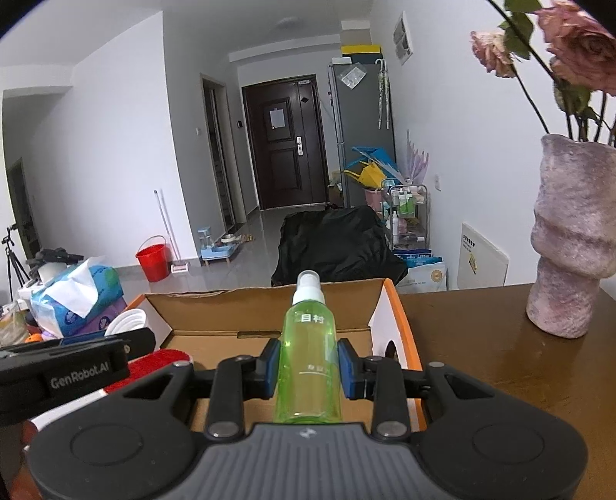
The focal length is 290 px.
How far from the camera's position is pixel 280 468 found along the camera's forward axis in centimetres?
4.4

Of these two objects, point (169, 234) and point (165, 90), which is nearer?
point (165, 90)

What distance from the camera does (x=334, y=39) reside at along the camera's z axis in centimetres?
313.5

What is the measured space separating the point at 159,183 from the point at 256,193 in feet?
7.603

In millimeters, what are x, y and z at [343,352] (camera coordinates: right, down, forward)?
(15, 32, 121)

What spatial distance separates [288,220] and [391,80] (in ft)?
6.158

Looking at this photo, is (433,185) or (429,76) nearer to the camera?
(429,76)

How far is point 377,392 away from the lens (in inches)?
2.94

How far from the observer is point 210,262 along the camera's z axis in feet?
9.144

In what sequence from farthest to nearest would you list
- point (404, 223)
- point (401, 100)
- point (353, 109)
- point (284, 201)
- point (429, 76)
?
point (284, 201), point (353, 109), point (401, 100), point (404, 223), point (429, 76)

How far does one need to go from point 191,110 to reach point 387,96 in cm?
201.8

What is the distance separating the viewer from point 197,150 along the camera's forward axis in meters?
2.700

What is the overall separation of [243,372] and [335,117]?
9.371 feet

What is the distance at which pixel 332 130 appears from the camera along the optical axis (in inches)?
159.84

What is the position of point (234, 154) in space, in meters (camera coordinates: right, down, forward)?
(-1.039, -1.713, 3.634)

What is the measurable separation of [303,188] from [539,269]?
14.642 feet

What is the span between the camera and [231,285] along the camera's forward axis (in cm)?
228.3

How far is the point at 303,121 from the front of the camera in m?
4.025

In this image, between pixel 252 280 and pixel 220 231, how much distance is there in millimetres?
1287

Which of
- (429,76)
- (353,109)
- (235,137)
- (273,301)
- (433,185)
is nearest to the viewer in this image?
(273,301)

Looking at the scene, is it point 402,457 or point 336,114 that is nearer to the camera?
point 402,457

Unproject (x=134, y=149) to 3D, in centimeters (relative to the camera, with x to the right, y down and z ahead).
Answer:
(-170.1, -124.5, 220.7)

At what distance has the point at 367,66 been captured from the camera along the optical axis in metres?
2.170
